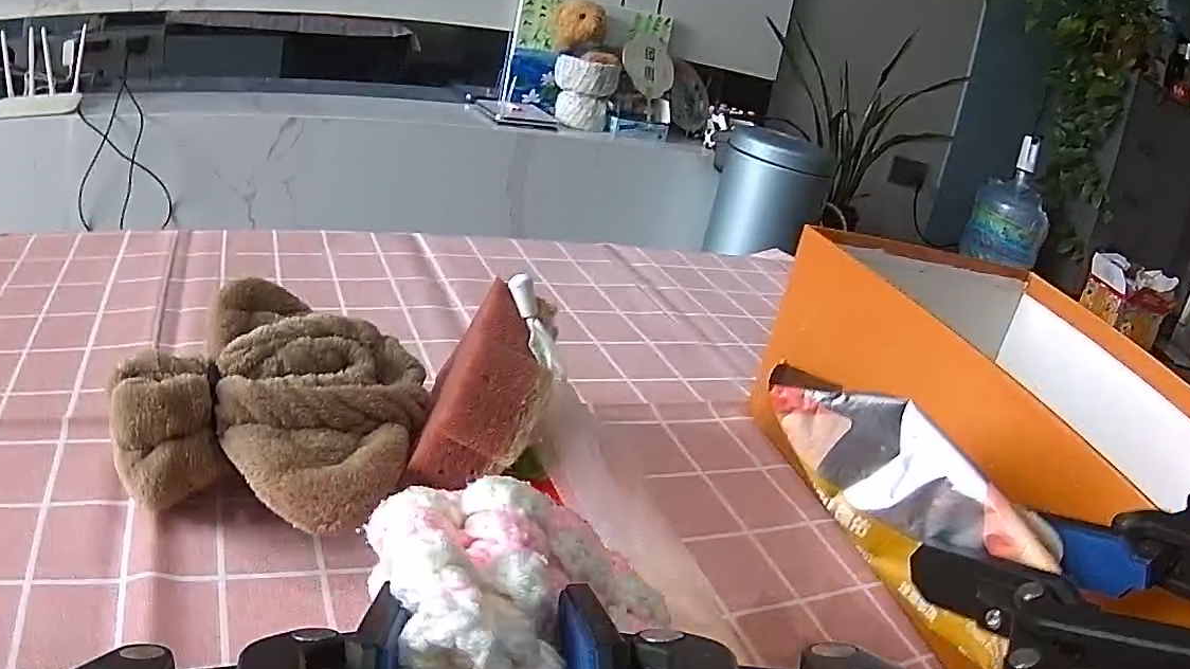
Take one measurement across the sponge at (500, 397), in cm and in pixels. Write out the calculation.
Real span: about 3.9 cm
Endpoints: (438, 373), (541, 413)
Apparent span = sqrt((541 - 438)^2 + (413 - 373)^2) = 110 px
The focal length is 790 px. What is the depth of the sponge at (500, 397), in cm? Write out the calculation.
Distance from the camera = focal length * real span / apparent span = 790 * 3.9 / 110 = 28.0 cm
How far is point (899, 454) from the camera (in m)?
0.193
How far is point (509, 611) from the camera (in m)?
0.122
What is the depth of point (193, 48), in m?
1.493
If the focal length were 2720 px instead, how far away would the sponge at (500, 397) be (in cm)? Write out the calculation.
Distance from the camera = focal length * real span / apparent span = 2720 * 3.9 / 110 = 96.4 cm
